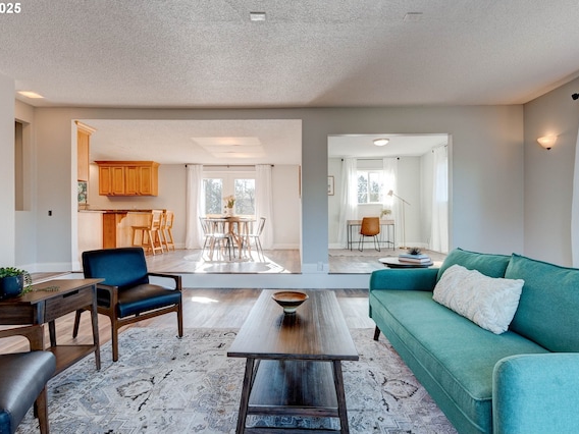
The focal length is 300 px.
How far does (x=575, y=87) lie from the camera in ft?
11.4

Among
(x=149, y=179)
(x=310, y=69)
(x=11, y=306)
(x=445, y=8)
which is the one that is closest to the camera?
(x=11, y=306)

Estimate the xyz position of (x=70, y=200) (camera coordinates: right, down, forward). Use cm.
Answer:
(-331, -26, 475)

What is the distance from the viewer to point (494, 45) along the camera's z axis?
110 inches

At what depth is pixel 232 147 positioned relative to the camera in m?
6.50

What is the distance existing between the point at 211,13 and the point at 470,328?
9.29ft

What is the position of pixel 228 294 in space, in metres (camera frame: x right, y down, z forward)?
(-0.82, 1.06, 4.19)

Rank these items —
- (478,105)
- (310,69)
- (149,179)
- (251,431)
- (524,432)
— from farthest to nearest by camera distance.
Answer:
(149,179), (478,105), (310,69), (251,431), (524,432)

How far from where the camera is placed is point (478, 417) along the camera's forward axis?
41.9 inches

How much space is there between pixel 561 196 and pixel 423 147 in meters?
3.62

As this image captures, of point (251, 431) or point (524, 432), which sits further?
point (251, 431)

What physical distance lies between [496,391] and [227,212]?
7.69 m

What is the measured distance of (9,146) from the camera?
12.6 ft

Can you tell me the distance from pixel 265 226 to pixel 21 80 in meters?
5.58

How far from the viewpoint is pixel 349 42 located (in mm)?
2783

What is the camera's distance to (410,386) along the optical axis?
190 centimetres

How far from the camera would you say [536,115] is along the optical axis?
4123 millimetres

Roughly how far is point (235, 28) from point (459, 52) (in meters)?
2.16

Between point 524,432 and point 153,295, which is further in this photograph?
point 153,295

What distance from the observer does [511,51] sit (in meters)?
2.90

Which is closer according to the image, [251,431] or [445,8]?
[251,431]

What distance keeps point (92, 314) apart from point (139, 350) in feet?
1.56

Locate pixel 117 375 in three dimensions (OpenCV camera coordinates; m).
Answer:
(-1.16, 1.07, 2.11)
